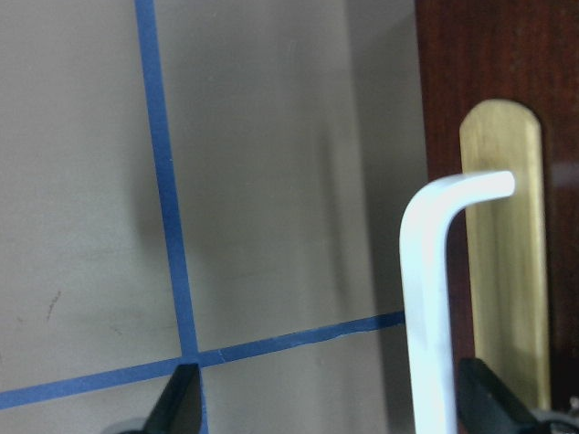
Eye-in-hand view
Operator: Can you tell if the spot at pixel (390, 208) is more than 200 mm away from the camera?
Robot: Yes.
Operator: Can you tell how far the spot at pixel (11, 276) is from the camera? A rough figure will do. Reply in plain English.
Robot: Around 232 mm.
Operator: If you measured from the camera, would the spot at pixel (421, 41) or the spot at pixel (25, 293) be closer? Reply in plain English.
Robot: Closer: the spot at pixel (421, 41)
